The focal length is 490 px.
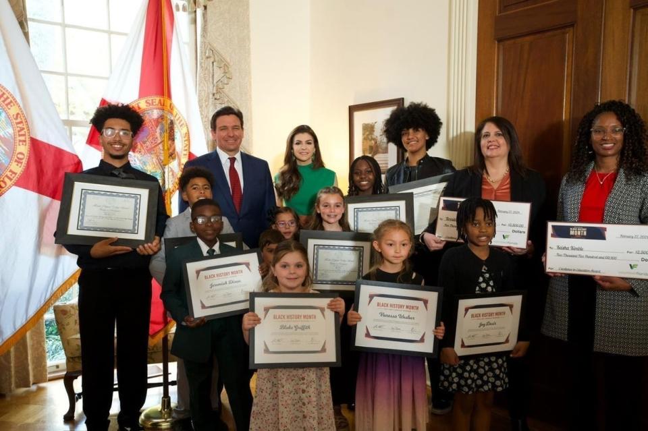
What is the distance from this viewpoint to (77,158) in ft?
10.5

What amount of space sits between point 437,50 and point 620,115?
1817 mm

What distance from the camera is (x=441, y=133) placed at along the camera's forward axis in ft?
13.3

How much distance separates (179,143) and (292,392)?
2.14 m

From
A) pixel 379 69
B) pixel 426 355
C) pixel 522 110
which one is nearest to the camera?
pixel 426 355

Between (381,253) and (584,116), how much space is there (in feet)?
4.47

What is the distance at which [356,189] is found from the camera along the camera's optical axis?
134 inches

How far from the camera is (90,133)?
3.42 meters

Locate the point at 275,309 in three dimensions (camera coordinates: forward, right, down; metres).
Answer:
(2.26, -0.22, 0.43)

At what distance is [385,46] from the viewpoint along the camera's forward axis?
14.9 feet

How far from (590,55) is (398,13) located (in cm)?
184

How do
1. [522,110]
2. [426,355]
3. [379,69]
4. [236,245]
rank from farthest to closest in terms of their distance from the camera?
[379,69] → [522,110] → [236,245] → [426,355]

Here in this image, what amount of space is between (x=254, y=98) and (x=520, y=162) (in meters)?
3.10

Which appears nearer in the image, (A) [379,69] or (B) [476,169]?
(B) [476,169]

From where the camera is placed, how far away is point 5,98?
2963mm

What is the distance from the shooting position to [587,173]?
2.67m

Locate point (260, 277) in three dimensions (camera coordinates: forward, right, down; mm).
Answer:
(2557, -327, 322)

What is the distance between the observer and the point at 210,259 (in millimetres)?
2475

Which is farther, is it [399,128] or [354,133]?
[354,133]

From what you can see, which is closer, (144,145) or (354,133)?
(144,145)

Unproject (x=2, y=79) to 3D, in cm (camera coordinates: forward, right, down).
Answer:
(296, -193, -82)

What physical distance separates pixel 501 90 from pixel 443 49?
2.31 feet

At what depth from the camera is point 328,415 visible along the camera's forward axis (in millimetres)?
2359
